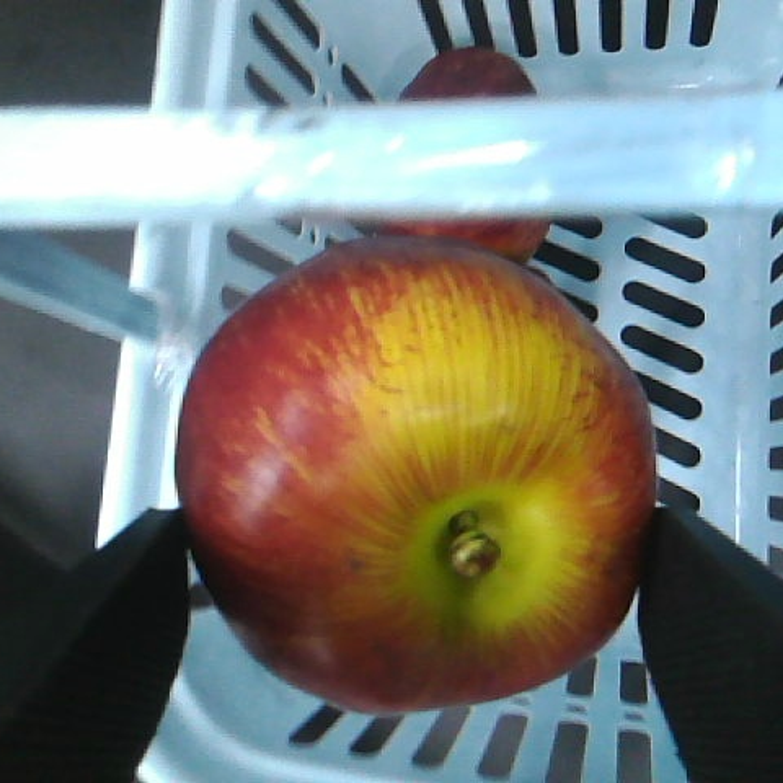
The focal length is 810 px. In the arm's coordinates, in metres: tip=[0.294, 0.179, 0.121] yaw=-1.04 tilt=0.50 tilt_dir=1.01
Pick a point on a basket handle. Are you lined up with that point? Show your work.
Basket handle: pixel (385, 157)
Where the gripper would land: (415, 571)
Error right in the picture: about -0.002 m
Error up in the picture: about 0.057 m
Picture right, in the arm's axes = (cos(yaw), sin(yaw)) = (cos(-1.04), sin(-1.04)) = (0.506, -0.862)
Picture up, in the arm's axes = (-sin(yaw), cos(yaw)) = (0.862, 0.506)
Move = error right * picture right + error up * picture up = -0.002 * (0.506, -0.862) + 0.057 * (0.862, 0.506) = (0.048, 0.031) m
Target = tip + move = (0.294, 0.179) + (0.048, 0.031) = (0.342, 0.210) m
Length of the move = sqrt(0.048^2 + 0.031^2) = 0.057 m
Lined up (within 0.02 m)? 0.057 >= 0.02, so no
